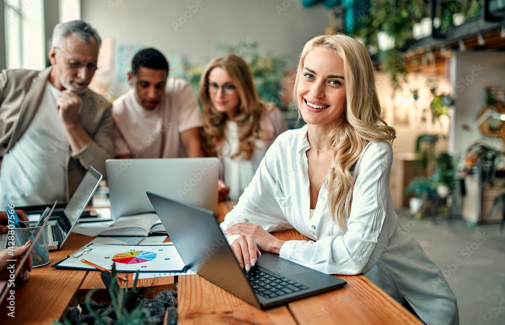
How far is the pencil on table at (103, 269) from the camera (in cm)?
105.8
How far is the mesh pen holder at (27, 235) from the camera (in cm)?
106.6
